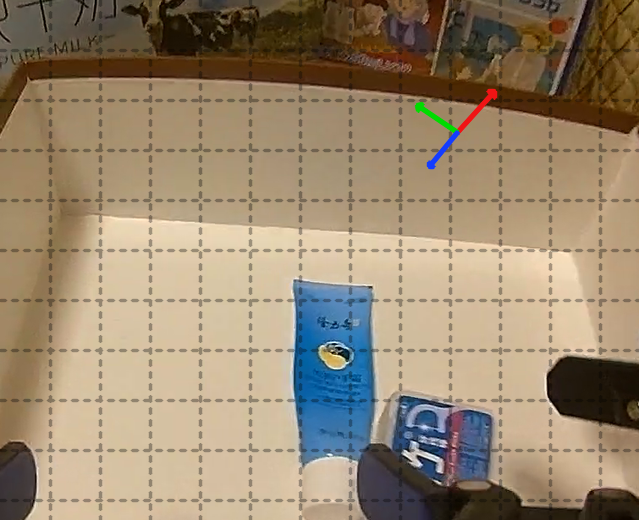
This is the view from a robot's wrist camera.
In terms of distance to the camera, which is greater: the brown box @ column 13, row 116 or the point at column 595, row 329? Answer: I'd go with the point at column 595, row 329.
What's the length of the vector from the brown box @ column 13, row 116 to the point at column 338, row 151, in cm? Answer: Close to 17.0 cm.
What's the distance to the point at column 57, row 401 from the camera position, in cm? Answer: It's 29.4 cm away.
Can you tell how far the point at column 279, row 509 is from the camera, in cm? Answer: Maybe 27.5 cm.
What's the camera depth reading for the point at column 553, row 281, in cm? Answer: About 38.7 cm from the camera.
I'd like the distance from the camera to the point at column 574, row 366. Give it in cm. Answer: Somewhere near 18.0 cm.
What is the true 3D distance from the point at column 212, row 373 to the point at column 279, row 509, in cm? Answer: I'd say 8.0 cm.
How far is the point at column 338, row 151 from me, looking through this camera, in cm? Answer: Somewhere near 34.0 cm.
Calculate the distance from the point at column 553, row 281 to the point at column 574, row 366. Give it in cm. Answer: The distance is about 22.0 cm.
